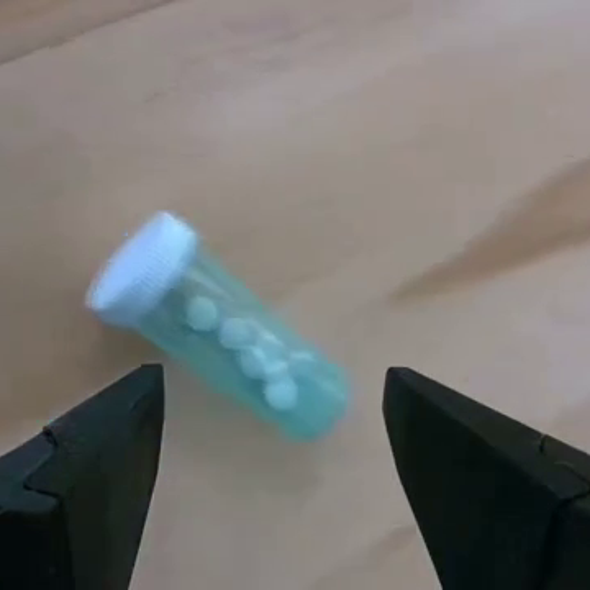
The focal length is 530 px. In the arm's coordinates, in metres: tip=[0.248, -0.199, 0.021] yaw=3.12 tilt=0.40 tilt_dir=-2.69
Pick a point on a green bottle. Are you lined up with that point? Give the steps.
Green bottle: pixel (225, 353)
Going straight down, the gripper lands at: (241, 360)
Error right in the image ≈ -0.004 m
Error up in the image ≈ 0.002 m
Image right, in the arm's axes = (cos(yaw), sin(yaw)) = (cos(3.12), sin(3.12)) = (-1.000, 0.022)
Image up, in the arm's axes = (-sin(yaw), cos(yaw)) = (-0.022, -1.000)
Move = error right × image right + error up × image up = -0.004 × (-1.000, 0.022) + 0.002 × (-0.022, -1.000) = (0.004, -0.002) m
Goal = tip + move = (0.248, -0.199) + (0.004, -0.002) = (0.252, -0.201) m
Length of the move = √(0.004² + (-0.002)²) = 0.004 m
Lined up (within 0.02 m)? 0.004 < 0.02, so yes
